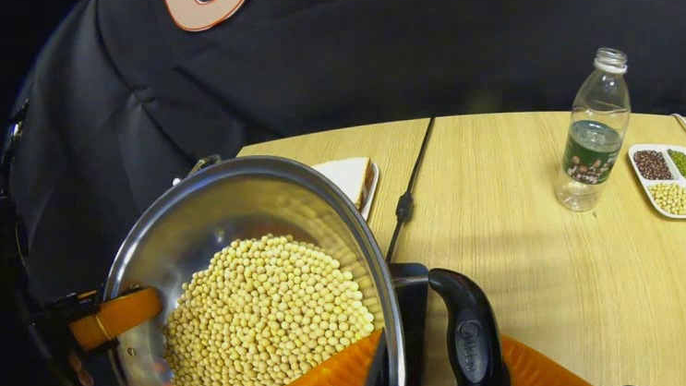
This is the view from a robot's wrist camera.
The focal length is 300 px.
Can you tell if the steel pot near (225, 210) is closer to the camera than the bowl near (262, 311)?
Nope
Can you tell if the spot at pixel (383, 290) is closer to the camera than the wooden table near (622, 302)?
Yep
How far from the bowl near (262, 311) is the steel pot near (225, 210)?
approx 8.9 cm
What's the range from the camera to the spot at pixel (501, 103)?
It's 48.2 cm away.
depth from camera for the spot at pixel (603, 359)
Its depth is about 14.6 cm.
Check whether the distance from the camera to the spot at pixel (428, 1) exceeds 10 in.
Yep
